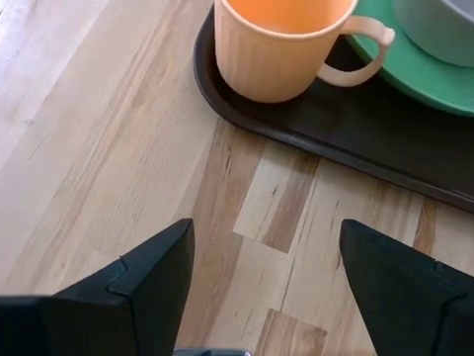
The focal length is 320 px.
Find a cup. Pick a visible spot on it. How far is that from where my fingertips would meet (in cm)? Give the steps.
Where the fingertips would meet: at (273, 236), depth ≈ 11.0 cm
Cup: at (276, 35), depth ≈ 17.7 cm
Forward = object depth − fingertip depth = 17.7 − 11.0 = 6.7 cm
Right of the fingertips ≈ 0.8 cm
Down from the fingertips ≈ -9.9 cm
Distance = √(forward² + right² + down²) = √(6.7² + 0.8² + (-9.9)²) = 12.0 cm
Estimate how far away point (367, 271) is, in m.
0.088
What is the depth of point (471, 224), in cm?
25.0
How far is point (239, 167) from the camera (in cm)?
25.1
